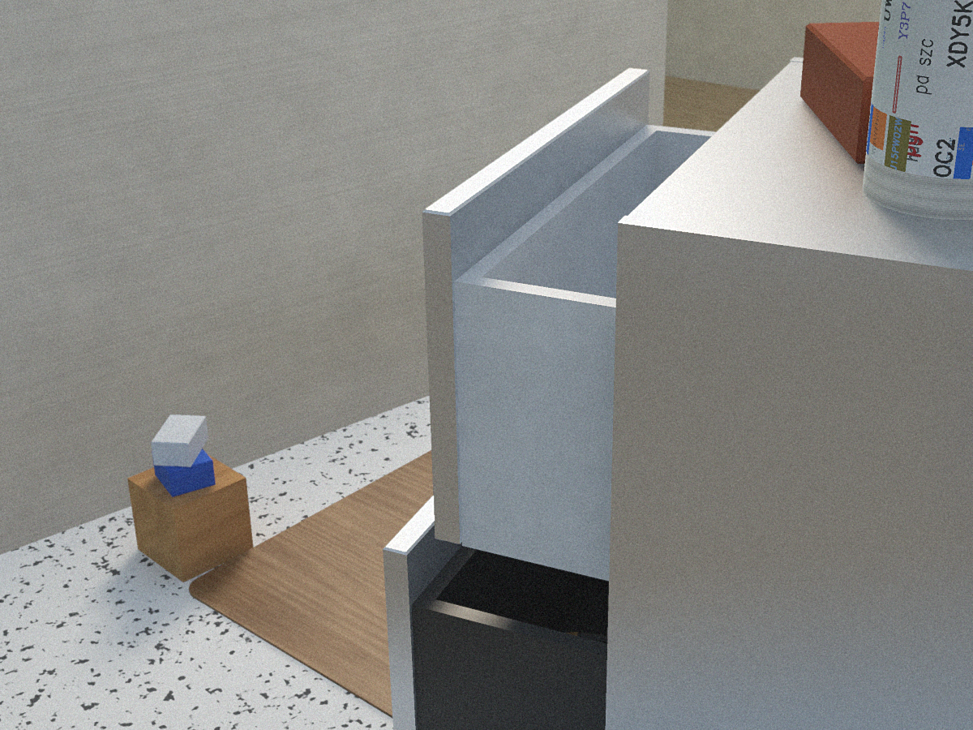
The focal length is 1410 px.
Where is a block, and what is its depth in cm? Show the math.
Position in the image: (191, 521)
Edges: (135, 533), (248, 504)
Size in pixels = sqrt((248 - 135)^2 + (533 - 504)^2) = 117 px
Real size ≈ 7.7 cm
Distance = focal length * real size / size in pixels = 1410 * 7.7 / 117 = 92.8 cm
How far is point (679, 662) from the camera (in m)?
0.56
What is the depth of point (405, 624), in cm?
63.5
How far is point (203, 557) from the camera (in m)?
0.89
